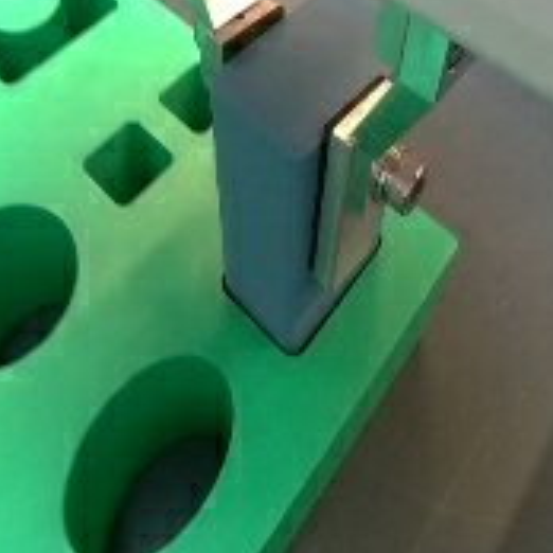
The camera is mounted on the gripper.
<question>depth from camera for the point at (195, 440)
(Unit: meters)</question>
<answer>0.193 m</answer>
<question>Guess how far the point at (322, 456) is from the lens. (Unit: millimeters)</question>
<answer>144 mm</answer>
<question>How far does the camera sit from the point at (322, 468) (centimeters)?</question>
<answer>15.7 cm</answer>
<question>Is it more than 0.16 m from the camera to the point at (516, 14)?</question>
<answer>No</answer>
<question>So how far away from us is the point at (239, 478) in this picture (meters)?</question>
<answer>0.140 m</answer>
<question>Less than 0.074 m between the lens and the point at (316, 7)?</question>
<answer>No</answer>
